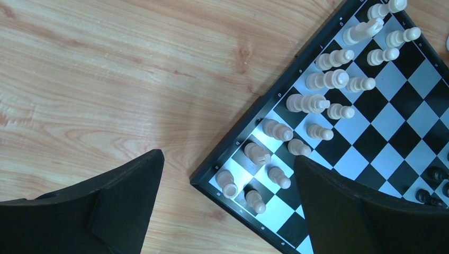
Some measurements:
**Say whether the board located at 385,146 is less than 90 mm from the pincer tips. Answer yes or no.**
No.

